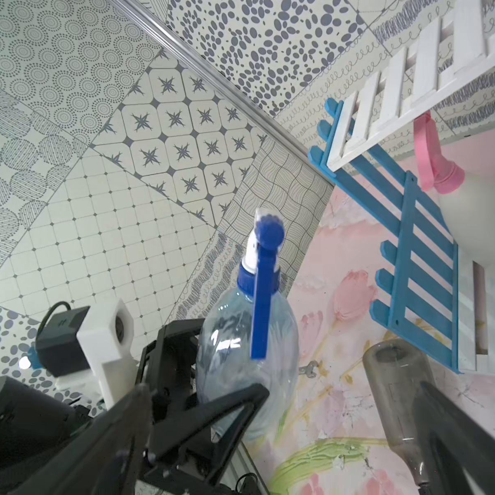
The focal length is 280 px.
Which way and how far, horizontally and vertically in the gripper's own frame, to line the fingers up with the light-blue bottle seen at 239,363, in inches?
left 1.1 in / down 2.9 in
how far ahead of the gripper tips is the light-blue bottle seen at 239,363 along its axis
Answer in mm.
78 mm
